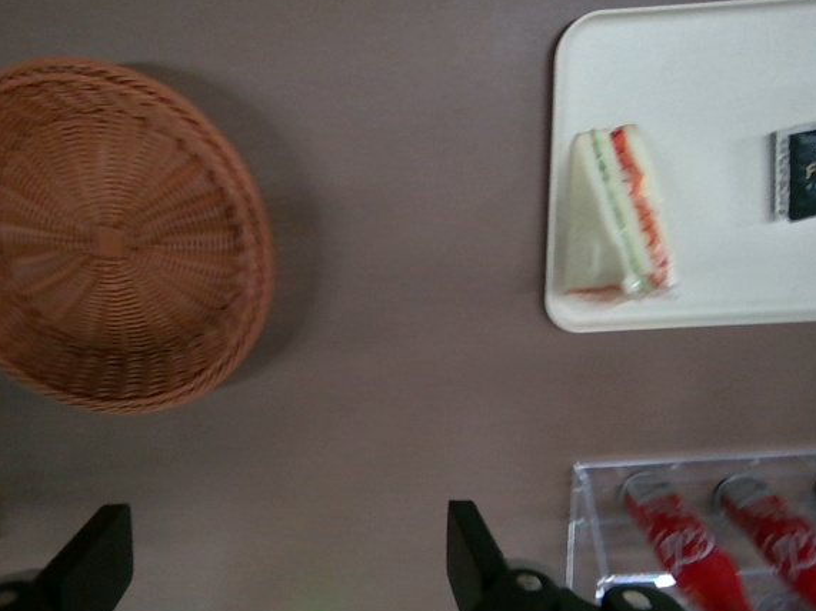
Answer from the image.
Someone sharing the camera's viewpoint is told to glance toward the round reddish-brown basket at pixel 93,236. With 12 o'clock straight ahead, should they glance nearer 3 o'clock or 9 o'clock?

9 o'clock

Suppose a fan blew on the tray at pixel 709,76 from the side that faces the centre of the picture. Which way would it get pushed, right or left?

right

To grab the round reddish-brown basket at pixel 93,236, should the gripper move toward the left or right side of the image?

left

